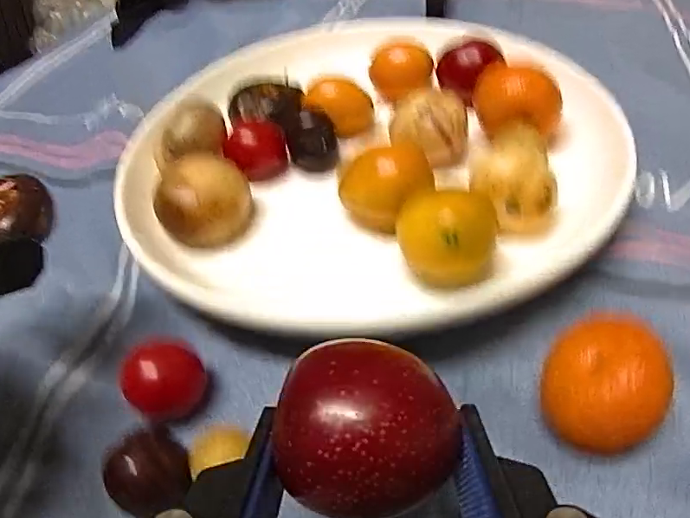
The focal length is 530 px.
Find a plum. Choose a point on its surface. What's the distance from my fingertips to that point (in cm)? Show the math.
Where the fingertips would meet: pixel (376, 433), depth ~ 12.9 cm
Plum: pixel (367, 428), depth ~ 9.7 cm
Ahead = object depth - fingertip depth = 9.7 - 12.9 = -3.2 cm
Right of the fingertips ~ -0.2 cm
Down from the fingertips ~ -1.0 cm
Straight-line distance = sqrt(ahead**2 + right**2 + down**2) = sqrt((-3.2)**2 + (-0.2)**2 + (-1.0)**2) = 3.4 cm
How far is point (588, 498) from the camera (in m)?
0.150
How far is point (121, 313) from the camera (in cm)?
21.9
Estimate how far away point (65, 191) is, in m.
0.293
